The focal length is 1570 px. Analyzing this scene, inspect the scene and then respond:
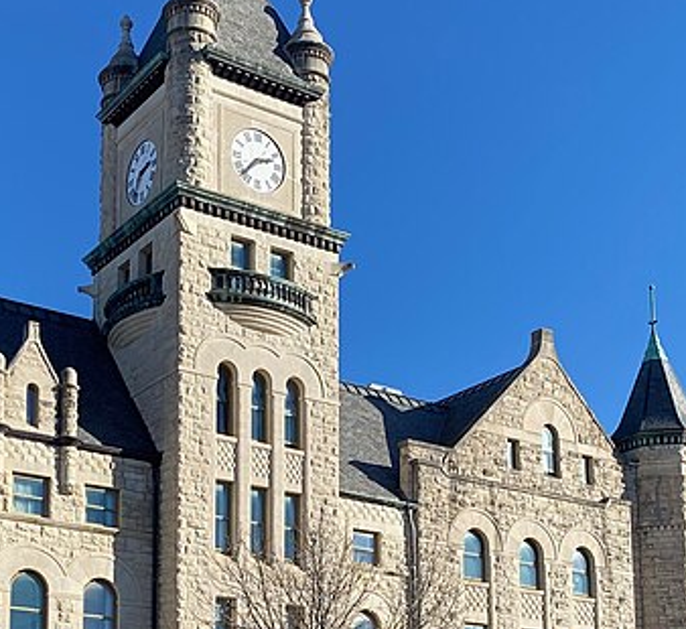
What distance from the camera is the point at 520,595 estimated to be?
166 feet

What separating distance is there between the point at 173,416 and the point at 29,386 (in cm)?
415

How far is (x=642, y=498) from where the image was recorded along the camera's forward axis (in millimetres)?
55880

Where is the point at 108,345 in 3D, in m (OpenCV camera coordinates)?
(-7.10, 0.95, 47.27)

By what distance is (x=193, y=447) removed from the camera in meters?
43.2

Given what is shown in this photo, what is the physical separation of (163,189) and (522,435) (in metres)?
15.0

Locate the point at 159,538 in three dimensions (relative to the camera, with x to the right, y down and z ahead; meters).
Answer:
(-5.08, 6.21, 43.06)

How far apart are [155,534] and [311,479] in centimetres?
503

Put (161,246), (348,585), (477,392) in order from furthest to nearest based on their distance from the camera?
(477,392), (161,246), (348,585)

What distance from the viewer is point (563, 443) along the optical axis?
53.7 meters

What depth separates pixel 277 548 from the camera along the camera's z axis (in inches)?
1740

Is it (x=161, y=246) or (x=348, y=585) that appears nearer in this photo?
(x=348, y=585)

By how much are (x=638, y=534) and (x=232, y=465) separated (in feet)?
59.1

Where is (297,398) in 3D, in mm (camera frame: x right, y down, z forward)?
(-1355, 2496, 46466)

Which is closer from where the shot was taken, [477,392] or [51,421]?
[51,421]

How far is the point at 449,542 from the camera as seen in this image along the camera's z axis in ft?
161

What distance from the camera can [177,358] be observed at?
43638mm

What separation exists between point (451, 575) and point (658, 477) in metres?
11.0

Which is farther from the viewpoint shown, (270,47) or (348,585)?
(270,47)

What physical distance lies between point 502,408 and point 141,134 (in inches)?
583

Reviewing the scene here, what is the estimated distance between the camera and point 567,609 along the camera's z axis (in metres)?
51.7

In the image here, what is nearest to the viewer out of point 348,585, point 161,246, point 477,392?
point 348,585

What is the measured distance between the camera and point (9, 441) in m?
40.6
